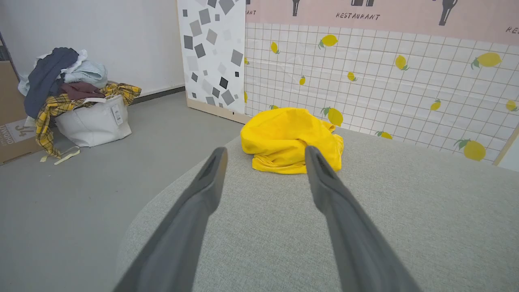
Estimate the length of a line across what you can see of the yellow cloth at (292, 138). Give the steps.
Physical span ~ 12.3 cm
Edges: (292, 108), (292, 173)
Span in pixels = 173 - 108 = 65 px
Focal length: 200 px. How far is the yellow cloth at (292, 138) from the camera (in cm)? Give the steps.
Depth = focal length * physical span / span in pixels = 200 * 12.3 / 65 = 37.8 cm
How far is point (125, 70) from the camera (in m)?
1.484
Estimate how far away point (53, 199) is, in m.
0.753
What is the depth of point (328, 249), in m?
0.235
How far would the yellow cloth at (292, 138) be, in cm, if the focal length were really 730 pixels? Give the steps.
Depth = focal length * physical span / span in pixels = 730 * 12.3 / 65 = 138.1 cm
